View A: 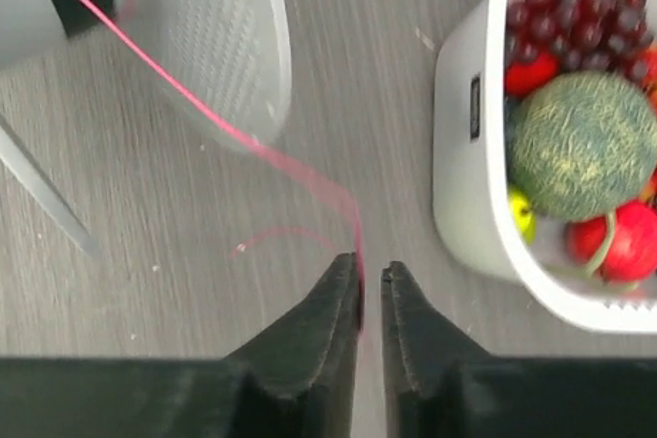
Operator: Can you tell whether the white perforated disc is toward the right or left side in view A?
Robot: Left
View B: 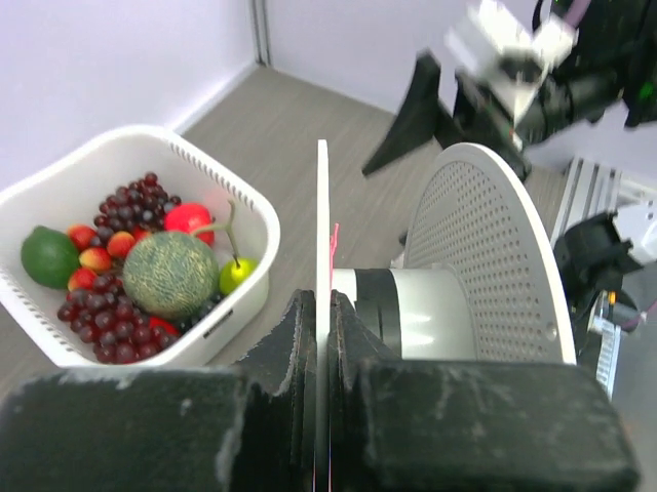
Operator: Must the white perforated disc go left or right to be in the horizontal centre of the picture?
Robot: Left
